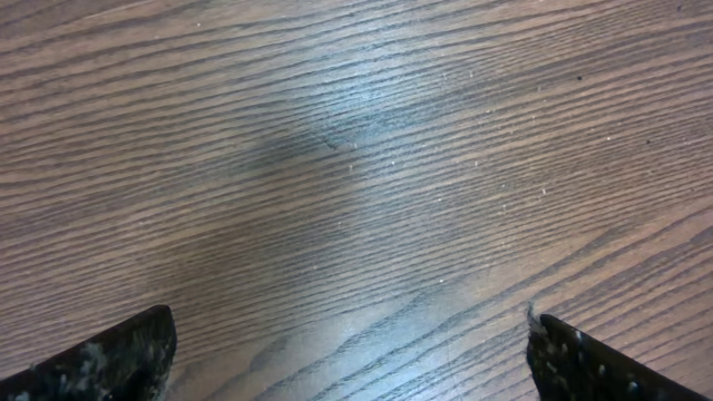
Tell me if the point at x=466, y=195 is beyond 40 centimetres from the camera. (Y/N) N
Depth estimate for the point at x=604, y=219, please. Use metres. 0.187 metres
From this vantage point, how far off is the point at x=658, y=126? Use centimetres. 18.4 centimetres
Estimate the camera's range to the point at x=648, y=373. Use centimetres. 6.5 centimetres
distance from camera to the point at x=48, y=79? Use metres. 0.157 metres
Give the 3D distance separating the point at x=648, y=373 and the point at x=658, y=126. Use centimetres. 17.2 centimetres
